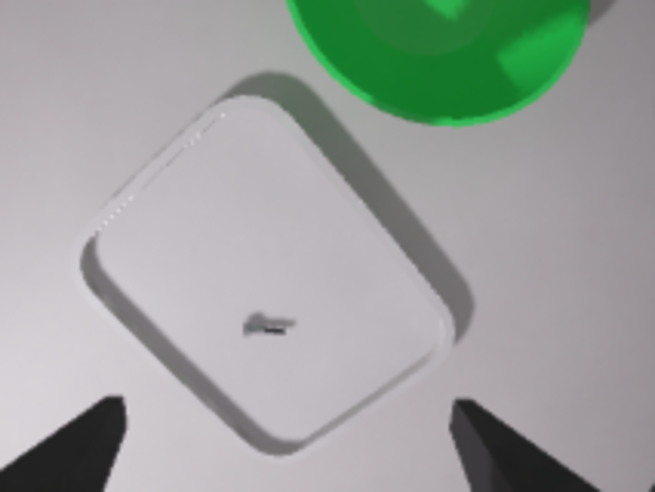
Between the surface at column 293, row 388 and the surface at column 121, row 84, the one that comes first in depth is the surface at column 121, row 84.
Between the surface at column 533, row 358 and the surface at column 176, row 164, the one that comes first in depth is the surface at column 176, row 164.
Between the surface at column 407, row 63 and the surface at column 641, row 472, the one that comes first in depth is the surface at column 407, row 63.
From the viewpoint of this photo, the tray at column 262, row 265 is 9.9 inches away.
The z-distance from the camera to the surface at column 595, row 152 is 9.7 inches.
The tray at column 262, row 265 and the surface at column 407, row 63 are 4.5 inches apart.
